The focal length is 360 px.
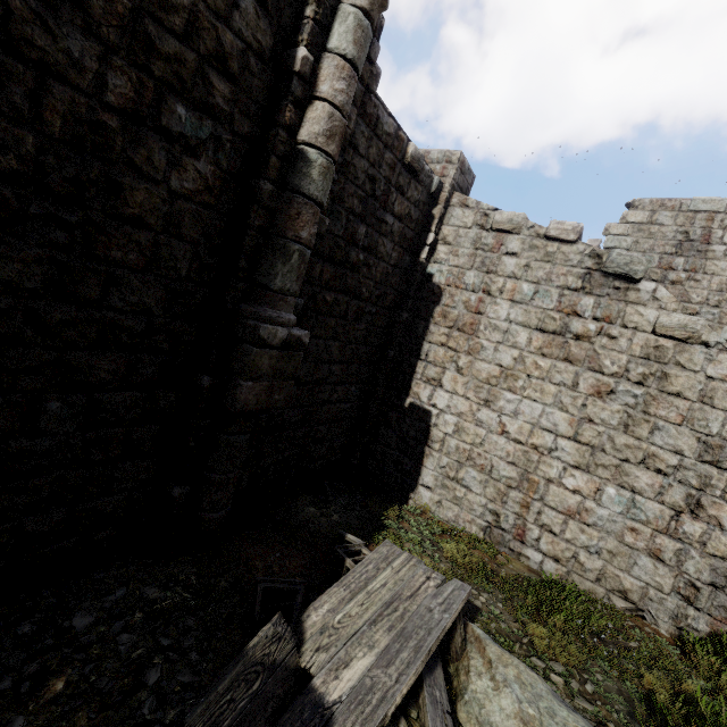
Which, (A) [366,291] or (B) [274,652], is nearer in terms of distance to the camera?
(B) [274,652]

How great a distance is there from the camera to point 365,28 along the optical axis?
4.85 m

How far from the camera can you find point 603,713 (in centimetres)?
441

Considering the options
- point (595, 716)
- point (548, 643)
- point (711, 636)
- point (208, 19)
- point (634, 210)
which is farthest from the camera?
point (634, 210)

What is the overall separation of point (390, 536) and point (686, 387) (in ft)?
19.7

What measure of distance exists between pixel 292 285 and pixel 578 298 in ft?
19.0

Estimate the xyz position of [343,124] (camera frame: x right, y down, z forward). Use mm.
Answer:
(-276, -3315, 5039)

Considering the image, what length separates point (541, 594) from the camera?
6148 mm

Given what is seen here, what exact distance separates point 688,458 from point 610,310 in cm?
291

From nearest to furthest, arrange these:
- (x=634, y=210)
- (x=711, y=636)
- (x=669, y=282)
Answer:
(x=711, y=636)
(x=669, y=282)
(x=634, y=210)

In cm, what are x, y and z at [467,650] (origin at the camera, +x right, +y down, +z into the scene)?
(127, 351, 445)

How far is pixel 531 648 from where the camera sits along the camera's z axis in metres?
5.19

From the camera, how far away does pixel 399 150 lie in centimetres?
717

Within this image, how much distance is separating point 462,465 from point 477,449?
517 mm

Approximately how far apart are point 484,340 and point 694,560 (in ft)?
17.3

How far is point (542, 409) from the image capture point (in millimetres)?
7523

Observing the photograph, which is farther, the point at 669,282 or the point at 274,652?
the point at 669,282

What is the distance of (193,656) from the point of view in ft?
12.5

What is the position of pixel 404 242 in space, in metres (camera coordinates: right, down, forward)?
(0.96, -2.80, 8.42)

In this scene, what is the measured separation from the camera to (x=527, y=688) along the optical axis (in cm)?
396

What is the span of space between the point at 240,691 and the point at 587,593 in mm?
6674

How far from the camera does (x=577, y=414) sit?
7203 mm

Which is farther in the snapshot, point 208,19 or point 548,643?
point 548,643
